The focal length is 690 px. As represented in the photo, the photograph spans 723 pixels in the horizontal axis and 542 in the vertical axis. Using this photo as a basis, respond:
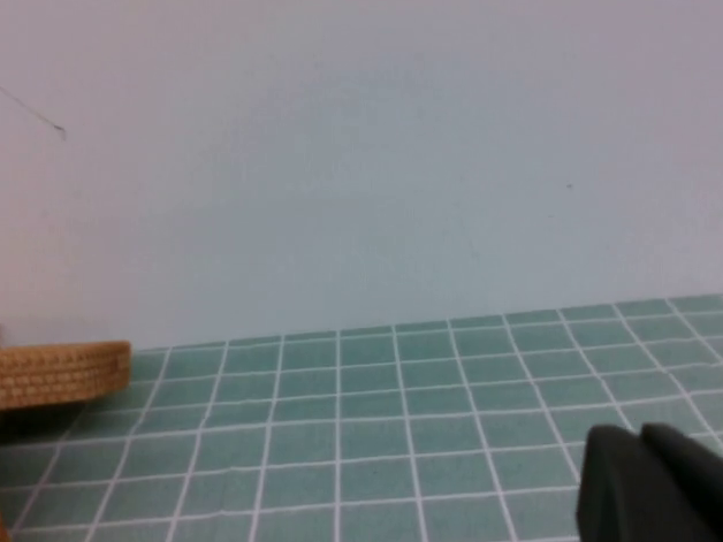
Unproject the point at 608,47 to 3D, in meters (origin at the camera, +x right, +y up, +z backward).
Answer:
(0.205, 0.185, -0.586)

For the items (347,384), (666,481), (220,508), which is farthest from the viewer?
(347,384)

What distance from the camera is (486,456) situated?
518 mm

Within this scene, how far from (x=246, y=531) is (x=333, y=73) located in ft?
1.19

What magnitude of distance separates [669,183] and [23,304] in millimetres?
608

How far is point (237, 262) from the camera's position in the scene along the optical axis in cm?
64.8

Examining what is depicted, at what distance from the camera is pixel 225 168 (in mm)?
610

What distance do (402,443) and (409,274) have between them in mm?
185

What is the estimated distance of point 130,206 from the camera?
61.9 cm

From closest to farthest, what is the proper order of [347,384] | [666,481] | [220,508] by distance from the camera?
1. [666,481]
2. [220,508]
3. [347,384]

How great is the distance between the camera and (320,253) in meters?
0.65

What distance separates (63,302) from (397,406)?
330 mm

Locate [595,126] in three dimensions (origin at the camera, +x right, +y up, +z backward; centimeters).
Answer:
(20.5, 12.7, -61.6)

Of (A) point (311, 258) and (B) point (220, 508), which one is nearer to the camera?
(B) point (220, 508)

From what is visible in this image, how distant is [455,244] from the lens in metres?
0.65

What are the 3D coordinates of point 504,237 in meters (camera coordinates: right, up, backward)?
(0.135, 0.031, -0.656)

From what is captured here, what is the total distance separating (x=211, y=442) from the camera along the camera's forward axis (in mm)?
545

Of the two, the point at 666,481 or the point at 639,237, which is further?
the point at 639,237

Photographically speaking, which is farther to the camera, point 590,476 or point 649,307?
point 649,307

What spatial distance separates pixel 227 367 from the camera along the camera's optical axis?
2.083ft

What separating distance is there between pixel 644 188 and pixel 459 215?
17.0 centimetres

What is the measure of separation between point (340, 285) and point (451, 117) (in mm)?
187

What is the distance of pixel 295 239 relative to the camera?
25.29 inches
